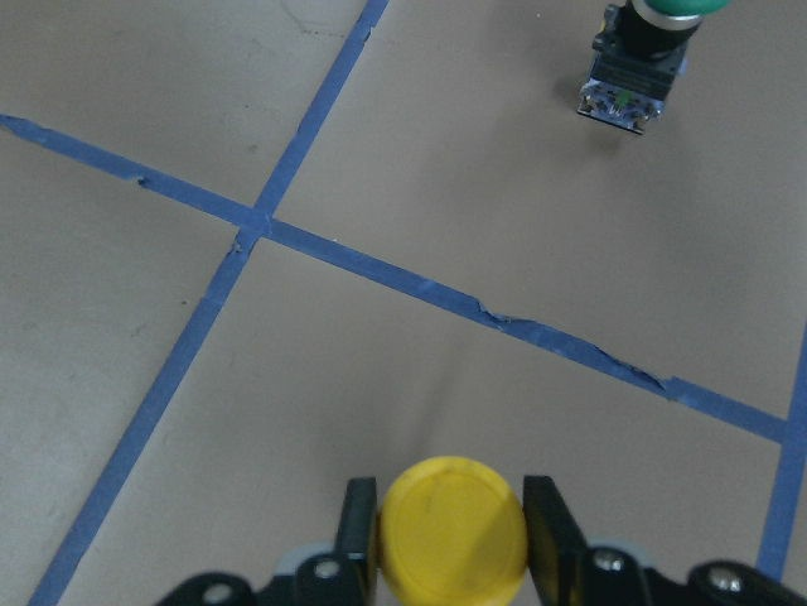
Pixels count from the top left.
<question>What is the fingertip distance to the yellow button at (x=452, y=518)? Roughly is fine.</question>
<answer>about 1 cm</answer>
